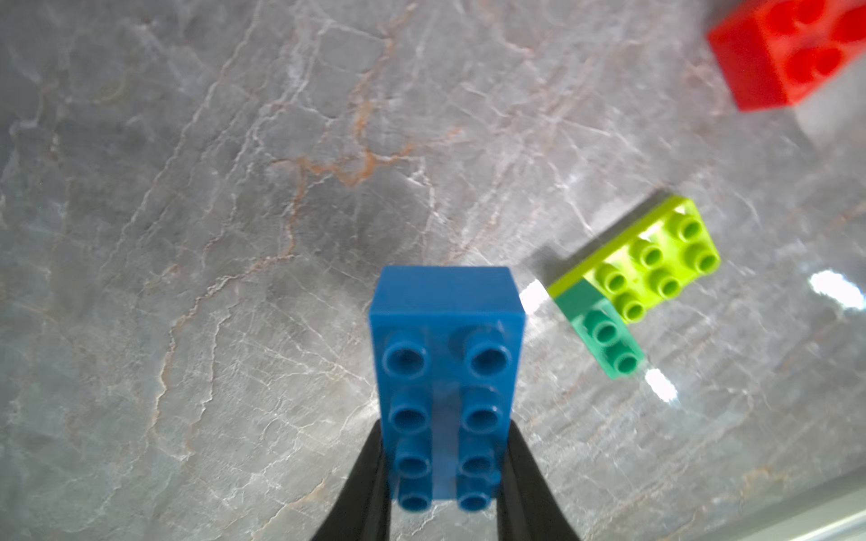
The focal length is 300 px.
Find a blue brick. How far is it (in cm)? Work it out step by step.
Position in the image: (446, 314)
Opposite edges: (378, 388), (513, 389)
Span in the image = √((513 - 378)² + (389 - 388)²) = 135 px
True span ≈ 3.1 cm
Distance from the camera = focal length · true span / span in the image = 300 · 3.1 / 135 = 6.9 cm
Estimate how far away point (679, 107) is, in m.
0.111
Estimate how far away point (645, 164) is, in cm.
11.8
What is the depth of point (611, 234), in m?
0.127
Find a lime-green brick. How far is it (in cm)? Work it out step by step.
Position in the image: (663, 252)
Opposite edges: (614, 238), (660, 302)
Span in the image = √((660 - 614)² + (302 - 238)²) = 79 px
True span ≈ 3.1 cm
Distance from the camera = focal length · true span / span in the image = 300 · 3.1 / 79 = 11.8 cm
